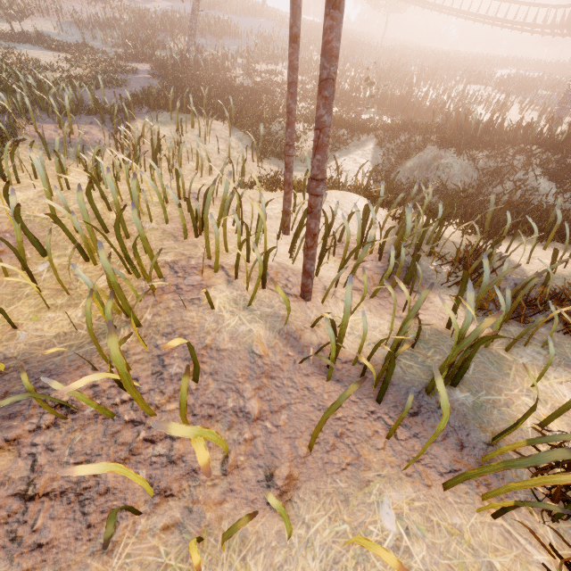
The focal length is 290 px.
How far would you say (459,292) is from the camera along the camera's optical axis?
3650 mm

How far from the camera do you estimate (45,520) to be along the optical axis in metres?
2.03

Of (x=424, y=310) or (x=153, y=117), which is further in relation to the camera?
(x=153, y=117)

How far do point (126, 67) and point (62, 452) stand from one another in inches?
872

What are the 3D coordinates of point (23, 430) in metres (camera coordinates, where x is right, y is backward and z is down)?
(-2.18, -2.38, 1.21)

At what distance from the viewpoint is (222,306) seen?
3266mm

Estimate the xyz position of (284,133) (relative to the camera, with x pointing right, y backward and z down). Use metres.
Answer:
(-0.05, -11.60, -6.18)

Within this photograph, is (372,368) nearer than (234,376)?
Yes

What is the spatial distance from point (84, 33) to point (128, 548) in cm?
3238

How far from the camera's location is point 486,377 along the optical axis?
10.7 ft

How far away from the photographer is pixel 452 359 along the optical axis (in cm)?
268

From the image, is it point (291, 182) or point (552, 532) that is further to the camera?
point (291, 182)

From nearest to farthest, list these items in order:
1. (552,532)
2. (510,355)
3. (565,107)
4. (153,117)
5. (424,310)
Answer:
(552,532) → (510,355) → (424,310) → (153,117) → (565,107)

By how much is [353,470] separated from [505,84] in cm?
3344

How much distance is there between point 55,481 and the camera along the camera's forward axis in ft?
7.16

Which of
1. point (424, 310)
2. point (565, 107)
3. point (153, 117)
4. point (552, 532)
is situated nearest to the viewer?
point (552, 532)

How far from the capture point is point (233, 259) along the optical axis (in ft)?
13.4

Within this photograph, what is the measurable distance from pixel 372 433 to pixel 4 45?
2891 cm

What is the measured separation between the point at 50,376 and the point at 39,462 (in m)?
0.76

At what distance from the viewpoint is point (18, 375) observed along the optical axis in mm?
2688

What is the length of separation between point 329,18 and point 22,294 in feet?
14.5

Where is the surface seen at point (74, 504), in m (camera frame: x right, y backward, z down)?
(-1.55, -2.10, 1.61)

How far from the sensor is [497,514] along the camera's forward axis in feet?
7.03
